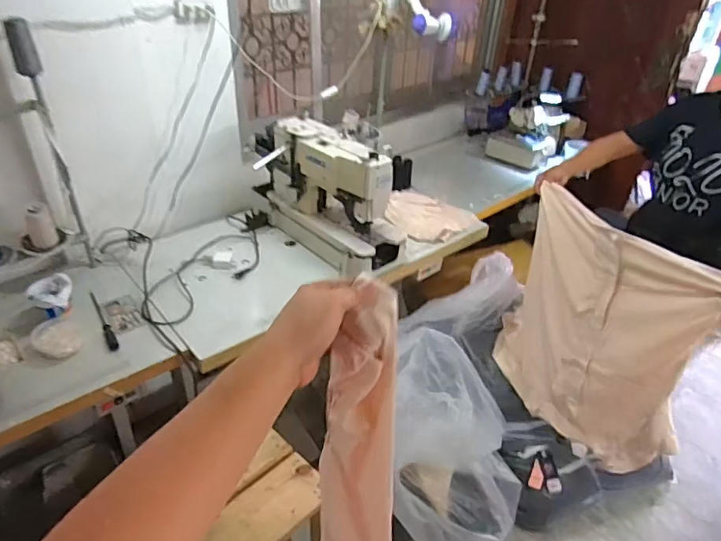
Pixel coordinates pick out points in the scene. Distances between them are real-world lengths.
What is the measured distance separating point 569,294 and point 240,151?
123.1cm

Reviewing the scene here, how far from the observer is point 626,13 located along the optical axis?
228.0 centimetres

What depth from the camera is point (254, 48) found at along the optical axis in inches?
80.66

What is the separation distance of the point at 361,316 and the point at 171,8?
4.544 ft

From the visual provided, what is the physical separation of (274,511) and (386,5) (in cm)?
152.2

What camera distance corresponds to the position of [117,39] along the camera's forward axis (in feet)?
4.481

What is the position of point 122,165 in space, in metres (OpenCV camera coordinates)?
(-0.703, -0.311, 1.471)

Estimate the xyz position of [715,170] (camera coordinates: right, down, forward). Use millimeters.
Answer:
(941, -263, 1417)

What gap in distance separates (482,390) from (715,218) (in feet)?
2.513

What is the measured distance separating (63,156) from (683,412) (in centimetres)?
245.5

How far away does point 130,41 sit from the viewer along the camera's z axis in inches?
54.97

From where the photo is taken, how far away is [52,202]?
4.524 ft

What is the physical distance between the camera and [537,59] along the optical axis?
2.590 m

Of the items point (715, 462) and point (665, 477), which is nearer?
point (665, 477)

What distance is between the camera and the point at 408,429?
1388 millimetres

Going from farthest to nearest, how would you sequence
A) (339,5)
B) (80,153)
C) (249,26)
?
(339,5) → (249,26) → (80,153)

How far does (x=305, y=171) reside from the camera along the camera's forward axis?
4.977 ft

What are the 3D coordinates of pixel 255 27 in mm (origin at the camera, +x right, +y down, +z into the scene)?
(-416, -958, 2009)

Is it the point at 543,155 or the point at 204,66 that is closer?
the point at 204,66

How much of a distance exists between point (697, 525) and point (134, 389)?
1836 millimetres

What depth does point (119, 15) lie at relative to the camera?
1.351 meters

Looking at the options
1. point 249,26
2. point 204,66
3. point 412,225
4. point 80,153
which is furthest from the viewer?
point 249,26
